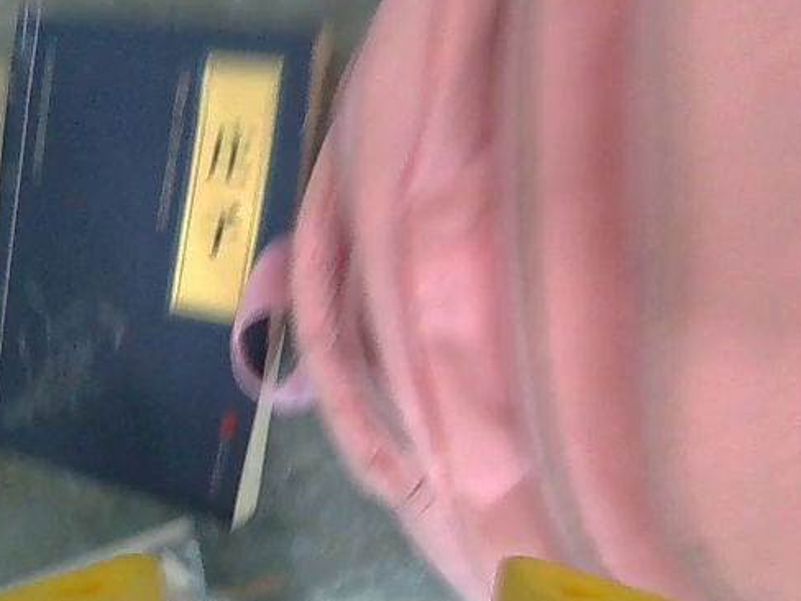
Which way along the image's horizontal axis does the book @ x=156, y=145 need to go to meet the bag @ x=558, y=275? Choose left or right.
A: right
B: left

A

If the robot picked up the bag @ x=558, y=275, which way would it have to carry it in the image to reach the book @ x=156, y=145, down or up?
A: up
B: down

A

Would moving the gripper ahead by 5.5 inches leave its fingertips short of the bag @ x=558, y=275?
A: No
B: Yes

A

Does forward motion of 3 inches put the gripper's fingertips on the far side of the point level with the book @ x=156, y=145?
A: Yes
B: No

B

